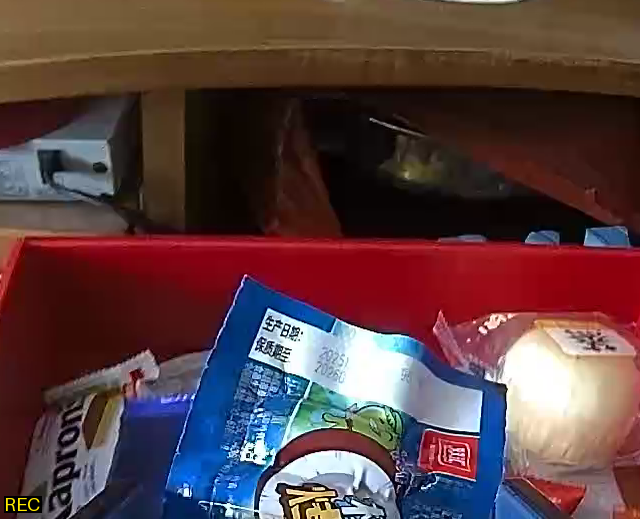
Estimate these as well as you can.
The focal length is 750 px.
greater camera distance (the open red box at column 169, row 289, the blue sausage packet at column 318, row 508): the open red box
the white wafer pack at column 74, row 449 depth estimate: 252 mm
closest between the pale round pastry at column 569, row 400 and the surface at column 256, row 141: the pale round pastry at column 569, row 400
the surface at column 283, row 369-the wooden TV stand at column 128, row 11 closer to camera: the surface at column 283, row 369
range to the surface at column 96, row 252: 285 mm
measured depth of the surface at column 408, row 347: 160 mm
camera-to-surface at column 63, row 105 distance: 356 mm
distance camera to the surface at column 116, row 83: 281 mm
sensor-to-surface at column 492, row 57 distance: 298 mm
